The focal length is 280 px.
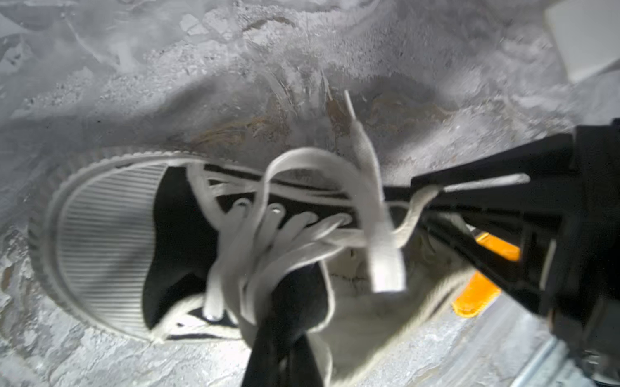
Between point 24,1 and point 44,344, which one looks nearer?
point 24,1

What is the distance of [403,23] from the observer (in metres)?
0.226

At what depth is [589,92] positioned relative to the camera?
0.324 metres

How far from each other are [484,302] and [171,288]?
272mm

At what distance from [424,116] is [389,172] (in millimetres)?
56

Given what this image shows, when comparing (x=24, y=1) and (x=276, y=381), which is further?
(x=24, y=1)

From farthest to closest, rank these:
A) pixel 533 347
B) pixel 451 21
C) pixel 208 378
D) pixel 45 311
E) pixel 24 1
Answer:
pixel 533 347 → pixel 451 21 → pixel 208 378 → pixel 45 311 → pixel 24 1

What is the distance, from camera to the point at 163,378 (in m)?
0.184

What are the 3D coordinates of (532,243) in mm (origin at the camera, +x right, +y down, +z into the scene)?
(112, 23, 154)

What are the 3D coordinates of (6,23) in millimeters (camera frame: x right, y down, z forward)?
(-165, -86, 131)

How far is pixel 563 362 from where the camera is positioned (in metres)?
0.351

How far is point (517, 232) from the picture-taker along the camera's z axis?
0.164m

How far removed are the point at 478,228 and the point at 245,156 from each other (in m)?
0.151

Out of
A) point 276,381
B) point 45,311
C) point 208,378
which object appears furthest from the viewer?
point 208,378

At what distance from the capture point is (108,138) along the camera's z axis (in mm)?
156

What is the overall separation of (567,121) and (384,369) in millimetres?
302

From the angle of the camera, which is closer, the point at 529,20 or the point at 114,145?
the point at 114,145

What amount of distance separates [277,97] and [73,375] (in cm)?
21.1

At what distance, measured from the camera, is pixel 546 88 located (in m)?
0.297

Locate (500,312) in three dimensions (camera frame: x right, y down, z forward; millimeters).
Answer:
(189, 111, 305)

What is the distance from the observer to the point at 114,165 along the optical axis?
0.128m

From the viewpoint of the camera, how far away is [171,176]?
5.59 inches

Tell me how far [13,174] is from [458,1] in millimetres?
345
